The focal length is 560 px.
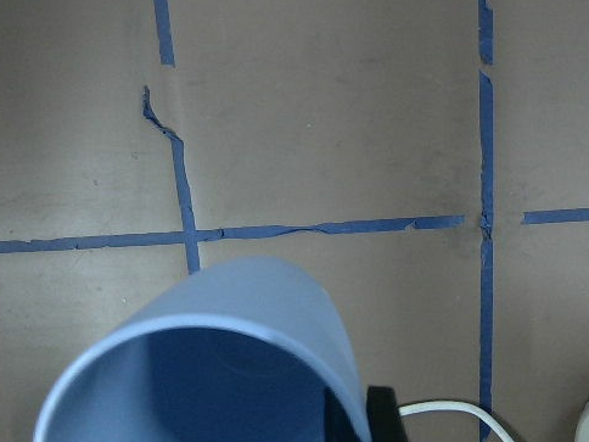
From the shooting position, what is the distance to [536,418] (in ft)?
1.540

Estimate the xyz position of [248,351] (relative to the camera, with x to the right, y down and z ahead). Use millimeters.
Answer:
(-19, 55, 239)

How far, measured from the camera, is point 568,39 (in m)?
0.398

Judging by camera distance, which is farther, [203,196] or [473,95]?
[203,196]

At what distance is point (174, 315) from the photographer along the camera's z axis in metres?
0.133

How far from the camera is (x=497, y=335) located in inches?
17.91

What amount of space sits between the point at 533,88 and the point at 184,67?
260 mm

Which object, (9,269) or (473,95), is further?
(9,269)

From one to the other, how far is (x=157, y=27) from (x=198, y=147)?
93mm

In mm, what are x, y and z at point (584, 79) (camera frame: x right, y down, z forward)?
(214, -104, 403)

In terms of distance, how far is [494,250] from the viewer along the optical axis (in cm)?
43.9

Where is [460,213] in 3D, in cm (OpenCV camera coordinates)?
(13.0, -0.6, 43.4)

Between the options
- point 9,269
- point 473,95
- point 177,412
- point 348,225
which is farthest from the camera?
point 9,269

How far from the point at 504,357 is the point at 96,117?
0.378 meters

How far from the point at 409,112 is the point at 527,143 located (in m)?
0.093

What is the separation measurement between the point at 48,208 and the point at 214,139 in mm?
147

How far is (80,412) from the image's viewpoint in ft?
0.514

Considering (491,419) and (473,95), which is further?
(491,419)

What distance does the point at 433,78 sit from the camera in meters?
0.411

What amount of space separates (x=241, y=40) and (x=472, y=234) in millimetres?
231

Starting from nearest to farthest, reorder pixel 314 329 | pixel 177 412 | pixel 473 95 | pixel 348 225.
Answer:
pixel 314 329 < pixel 177 412 < pixel 473 95 < pixel 348 225

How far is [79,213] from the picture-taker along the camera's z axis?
17.99 inches

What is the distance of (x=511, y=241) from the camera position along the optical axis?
0.436 metres
